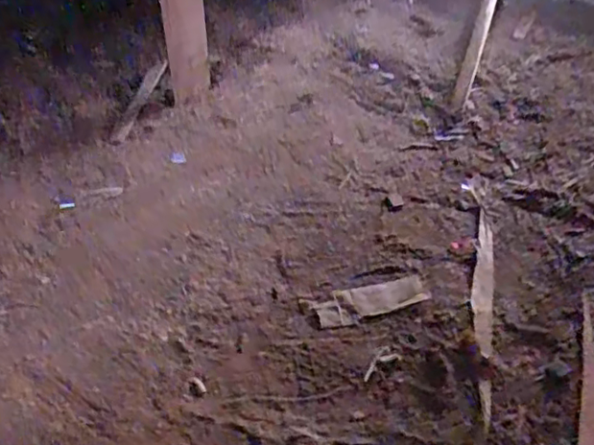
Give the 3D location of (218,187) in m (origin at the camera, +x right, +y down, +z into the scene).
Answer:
(-0.115, -0.051, 0.908)

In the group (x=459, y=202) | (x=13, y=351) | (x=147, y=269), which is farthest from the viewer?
(x=459, y=202)

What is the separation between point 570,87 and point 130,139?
762 mm

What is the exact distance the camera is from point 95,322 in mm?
750

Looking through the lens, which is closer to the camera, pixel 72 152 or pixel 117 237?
pixel 117 237

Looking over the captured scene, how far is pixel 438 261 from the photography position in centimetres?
82.7

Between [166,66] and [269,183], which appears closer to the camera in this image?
[269,183]

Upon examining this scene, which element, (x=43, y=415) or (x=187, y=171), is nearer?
(x=43, y=415)

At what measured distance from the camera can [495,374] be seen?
0.706m

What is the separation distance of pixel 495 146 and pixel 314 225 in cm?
35.5

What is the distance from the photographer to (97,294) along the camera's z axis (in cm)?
78.4

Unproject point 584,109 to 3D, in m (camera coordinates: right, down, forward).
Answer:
(0.485, -0.190, 1.061)

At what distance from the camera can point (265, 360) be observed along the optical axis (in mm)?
717

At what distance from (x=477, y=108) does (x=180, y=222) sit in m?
0.564

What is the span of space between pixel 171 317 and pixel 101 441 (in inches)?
6.61

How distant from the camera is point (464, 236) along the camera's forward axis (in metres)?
0.864

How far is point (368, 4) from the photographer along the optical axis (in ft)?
4.169

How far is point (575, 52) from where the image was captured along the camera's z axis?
1.188m

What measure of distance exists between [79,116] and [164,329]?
50.6 centimetres

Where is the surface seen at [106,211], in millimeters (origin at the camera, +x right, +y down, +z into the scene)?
(-273, -16, 885)

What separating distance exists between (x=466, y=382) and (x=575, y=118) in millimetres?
561

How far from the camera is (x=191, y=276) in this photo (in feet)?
2.630

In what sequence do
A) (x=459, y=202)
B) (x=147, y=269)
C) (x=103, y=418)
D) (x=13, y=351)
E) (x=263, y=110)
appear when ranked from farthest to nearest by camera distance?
(x=263, y=110), (x=459, y=202), (x=147, y=269), (x=13, y=351), (x=103, y=418)
